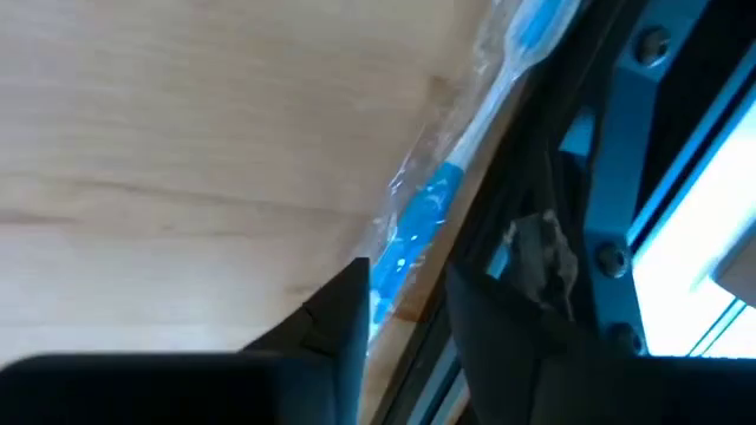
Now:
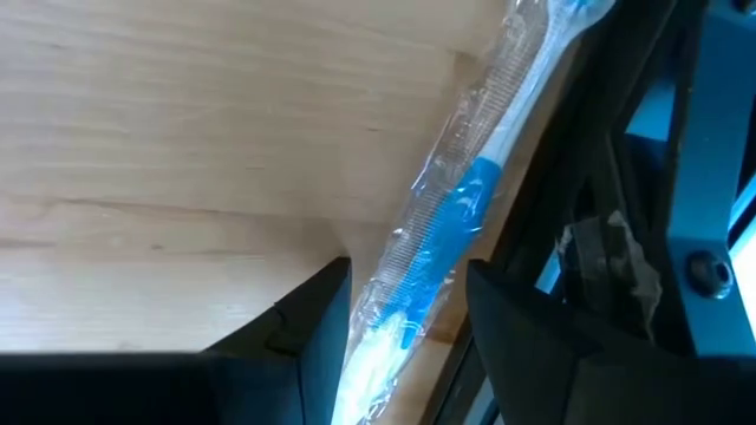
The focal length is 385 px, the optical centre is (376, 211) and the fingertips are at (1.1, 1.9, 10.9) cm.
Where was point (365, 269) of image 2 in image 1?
[344, 253]
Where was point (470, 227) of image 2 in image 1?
[436, 220]
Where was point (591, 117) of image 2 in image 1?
[535, 134]
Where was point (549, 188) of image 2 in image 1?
[502, 189]
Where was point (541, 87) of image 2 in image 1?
[497, 109]
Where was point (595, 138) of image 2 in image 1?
[538, 152]
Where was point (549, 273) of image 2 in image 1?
[499, 258]
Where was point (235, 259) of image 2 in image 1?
[232, 239]
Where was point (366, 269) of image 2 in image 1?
[345, 253]
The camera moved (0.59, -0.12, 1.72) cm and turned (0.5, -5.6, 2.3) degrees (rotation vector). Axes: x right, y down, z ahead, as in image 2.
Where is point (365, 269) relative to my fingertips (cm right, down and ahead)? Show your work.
Match in image 1: (344, 253)
Lens distortion: small
Corrected for the turn = (344, 253) rotated by (-0.5, 5.6, -2.3) degrees = (383, 257)
Parallax in x = 383 - 365 = 18 px
Pixels from centre = 383 - 376 = 7 px
Depth = (focal length × move right - pixels from centre × move ahead) / parallax = (385 × 0.59 - 7 × 1.72) / 18 = (227.15 - 12.04) / 18 = 215.11 / 18 = 12.0 cm
Right of the camera = (x - centre x) × depth / focal length = (365 - 376) × 12.0 / 385 = -0.3 cm
Down from the camera = (y - centre y) × depth / focal length = (269 - 211) × 12.0 / 385 = 1.8 cm
From the fingertips = (right, down, depth) - fingertips = (-0.3, 1.8, 12.0) - (1.1, 1.9, 10.9) = (-1.4, -0.1, 1.1) cm
Between the fingers? maybe
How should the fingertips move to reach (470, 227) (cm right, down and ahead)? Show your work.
Match in image 1: (436, 220)
Lens distortion: small
Corrected for the turn = (436, 220) rotated by (-0.5, 5.6, -2.3) degrees = (476, 220)
Parallax in y = 220 - 227 = -7 px, too small to triangulate
Estimated depth ≈ 10.4 cm
Right of the camera = (x - centre x) × depth / focal length = (470 - 376) × 10.4 / 385 = 2.5 cm
Down from the camera = (y - centre y) × depth / focal length = (227 - 211) × 10.4 / 385 = 0.4 cm
From the fingertips = (right, down, depth) - fingertips = (2.5, 0.4, 10.4) - (1.1, 1.9, 10.9) = (1.4, -1.5, -0.5) cm
Between the fingers? maybe
